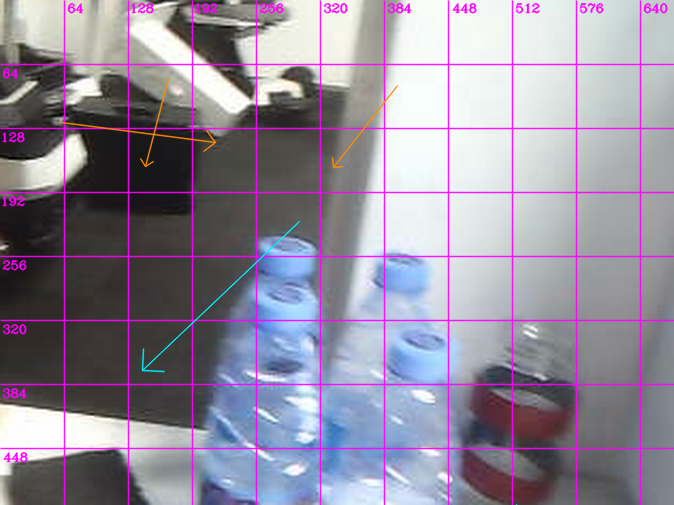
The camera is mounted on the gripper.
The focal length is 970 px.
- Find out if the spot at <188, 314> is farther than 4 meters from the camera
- Nope.
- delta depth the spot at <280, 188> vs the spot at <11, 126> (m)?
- 1.15 meters.
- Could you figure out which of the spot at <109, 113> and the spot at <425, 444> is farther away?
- The spot at <109, 113>.
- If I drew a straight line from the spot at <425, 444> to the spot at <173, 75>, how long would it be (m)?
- 3.45 meters.
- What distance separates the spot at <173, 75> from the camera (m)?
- 3.77 meters.
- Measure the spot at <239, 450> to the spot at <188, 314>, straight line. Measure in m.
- 2.14 meters.
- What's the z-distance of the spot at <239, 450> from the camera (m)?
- 0.51 meters.
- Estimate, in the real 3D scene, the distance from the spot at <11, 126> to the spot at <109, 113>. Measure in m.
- 0.69 meters.
